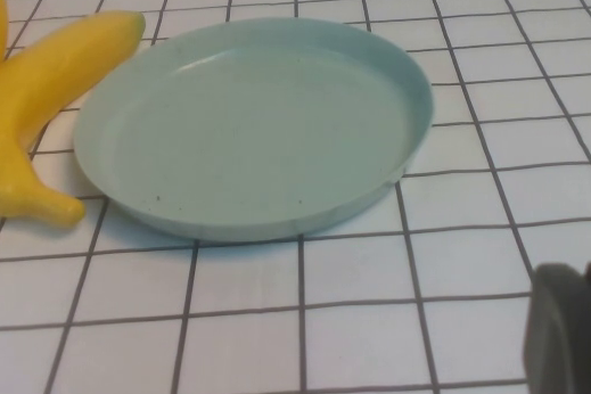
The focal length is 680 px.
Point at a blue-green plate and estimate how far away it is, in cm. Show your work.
Location: (248, 123)
Endpoints: (79, 162), (432, 98)
Size in pixels = √((432 - 79)² + (162 - 98)²) = 359 px
Physical size ≈ 18.3 cm
Distance = focal length · physical size / size in pixels = 680 · 18.3 / 359 = 34.7 cm
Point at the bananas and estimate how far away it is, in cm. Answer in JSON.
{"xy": [40, 93], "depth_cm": 36.2}
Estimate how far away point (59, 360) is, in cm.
26.5
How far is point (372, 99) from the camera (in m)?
0.388
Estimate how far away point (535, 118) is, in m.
0.378
